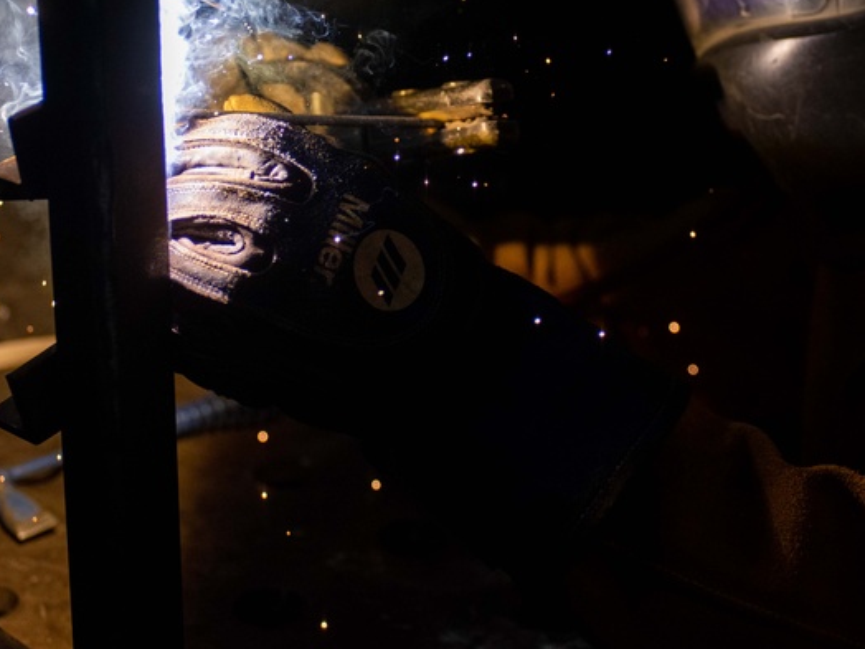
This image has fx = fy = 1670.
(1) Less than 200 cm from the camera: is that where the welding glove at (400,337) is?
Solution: Yes.
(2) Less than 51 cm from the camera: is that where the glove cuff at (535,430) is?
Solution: No.
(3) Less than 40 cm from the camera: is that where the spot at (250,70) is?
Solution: No.
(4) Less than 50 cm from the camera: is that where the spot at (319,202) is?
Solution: No.
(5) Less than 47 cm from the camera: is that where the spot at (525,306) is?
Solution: No.
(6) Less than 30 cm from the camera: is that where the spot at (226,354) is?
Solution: No.
